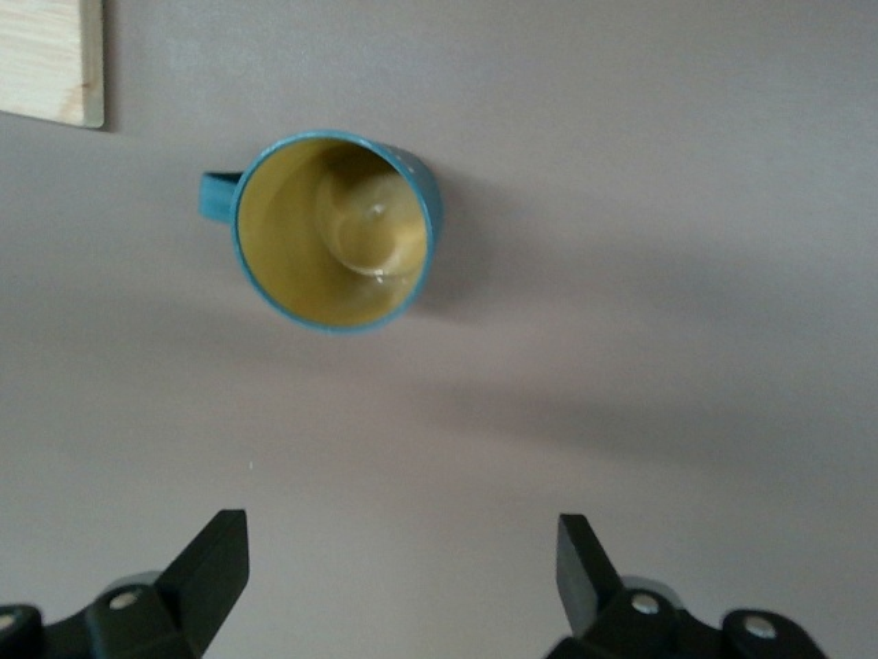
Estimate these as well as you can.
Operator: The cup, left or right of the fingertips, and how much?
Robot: Left by 0.05 metres
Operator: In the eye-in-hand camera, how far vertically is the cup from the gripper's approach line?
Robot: Up by 0.11 metres
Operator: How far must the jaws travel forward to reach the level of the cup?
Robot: Roughly 0.16 metres
